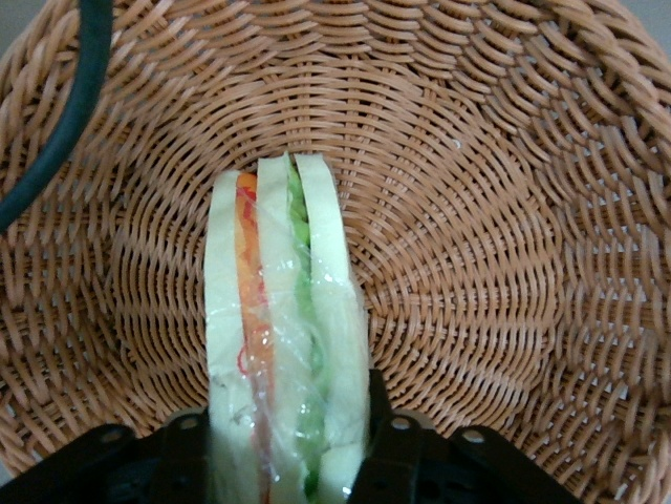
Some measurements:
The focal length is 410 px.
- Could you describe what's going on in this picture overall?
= A layered sandwich in clear plastic wrap is held between black gripper fingers. Below it is a round, woven wicker basket that fills most of the view. Part of a dark green curved handle shows at the upper left.
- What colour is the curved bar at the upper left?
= Dark green
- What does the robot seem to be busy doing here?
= Moving a wrapped sandwich into or out of a basket
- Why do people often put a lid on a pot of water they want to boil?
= A lid traps heat and steam, so the water boils sooner.
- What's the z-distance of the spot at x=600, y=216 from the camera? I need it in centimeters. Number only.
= 16.1
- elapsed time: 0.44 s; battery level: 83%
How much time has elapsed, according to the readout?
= 0.44 s
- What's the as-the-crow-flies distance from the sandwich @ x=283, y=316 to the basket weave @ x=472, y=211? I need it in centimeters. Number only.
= 10.0
